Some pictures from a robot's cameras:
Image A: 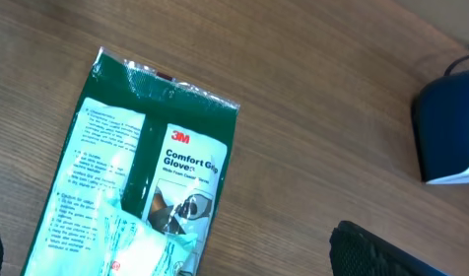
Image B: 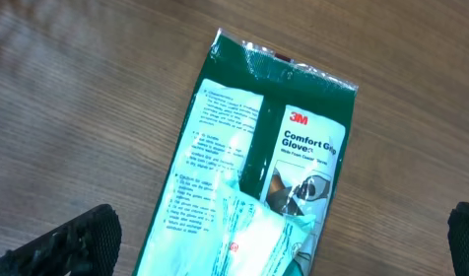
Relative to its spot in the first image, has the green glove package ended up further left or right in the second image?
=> Right.
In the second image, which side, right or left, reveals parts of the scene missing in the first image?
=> Left.
